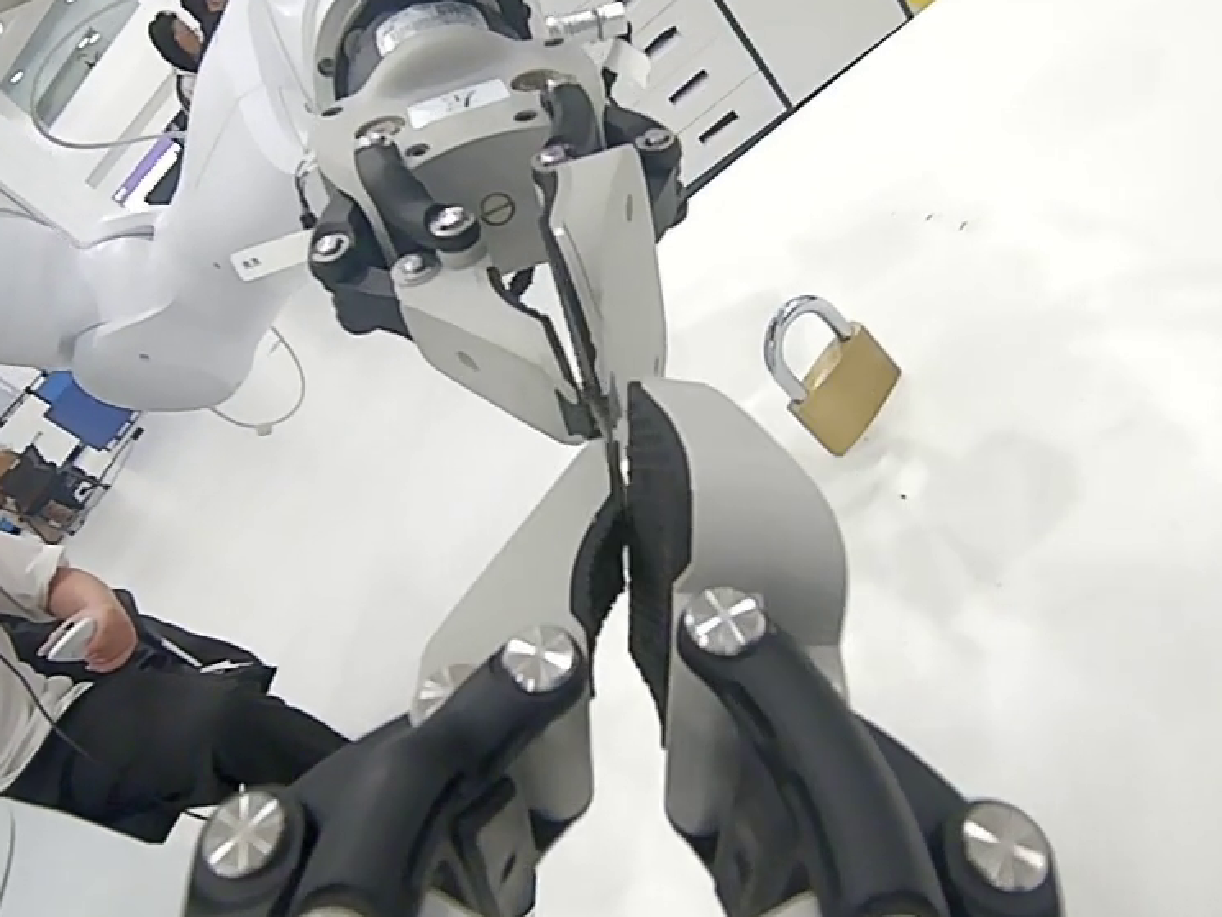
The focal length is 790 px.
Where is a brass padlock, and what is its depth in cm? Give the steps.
Pixel: (835, 381)
Opposite edges: (789, 404), (865, 328)
Apparent size = sqrt((865 - 789)^2 + (404 - 328)^2) = 107 px
Actual size: about 4.2 cm
Distance = focal length * actual size / apparent size = 790 * 4.2 / 107 = 31.0 cm
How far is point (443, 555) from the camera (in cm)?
221.4
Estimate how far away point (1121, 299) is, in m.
0.27
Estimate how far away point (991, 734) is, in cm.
21.0
